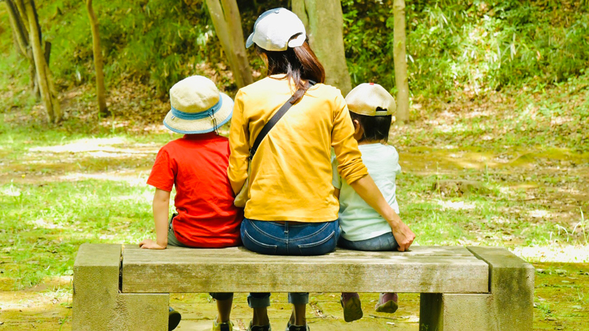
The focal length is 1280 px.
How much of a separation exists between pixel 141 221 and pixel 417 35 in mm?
18997

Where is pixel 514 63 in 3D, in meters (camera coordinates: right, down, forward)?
(5.05, -2.35, 29.31)

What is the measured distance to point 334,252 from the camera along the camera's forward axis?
239 inches

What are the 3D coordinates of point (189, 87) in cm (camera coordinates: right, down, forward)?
(-50, -37, 609)

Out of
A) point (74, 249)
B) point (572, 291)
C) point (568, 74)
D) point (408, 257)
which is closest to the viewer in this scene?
point (408, 257)

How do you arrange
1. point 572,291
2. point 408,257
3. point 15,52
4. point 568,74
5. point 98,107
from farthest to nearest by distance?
point 15,52
point 98,107
point 568,74
point 572,291
point 408,257

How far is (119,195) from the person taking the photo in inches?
630

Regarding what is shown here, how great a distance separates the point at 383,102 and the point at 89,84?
108 feet

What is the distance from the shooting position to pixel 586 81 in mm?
26422

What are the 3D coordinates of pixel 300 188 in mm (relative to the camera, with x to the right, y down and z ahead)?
(28, 101, 5703)

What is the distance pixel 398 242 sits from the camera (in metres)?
6.13

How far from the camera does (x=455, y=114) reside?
28.3 meters

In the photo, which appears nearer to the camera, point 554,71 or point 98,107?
point 554,71

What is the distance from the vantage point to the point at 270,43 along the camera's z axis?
5.85 m

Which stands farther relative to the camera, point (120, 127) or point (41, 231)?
point (120, 127)

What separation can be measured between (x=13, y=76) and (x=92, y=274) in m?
38.2

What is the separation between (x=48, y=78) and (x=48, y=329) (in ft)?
83.9

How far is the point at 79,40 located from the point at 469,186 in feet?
82.1

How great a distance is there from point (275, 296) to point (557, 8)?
22.4 meters

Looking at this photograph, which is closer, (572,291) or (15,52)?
(572,291)

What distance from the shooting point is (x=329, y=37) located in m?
16.7

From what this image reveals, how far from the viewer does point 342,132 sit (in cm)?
585

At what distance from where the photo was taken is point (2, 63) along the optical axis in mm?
43844
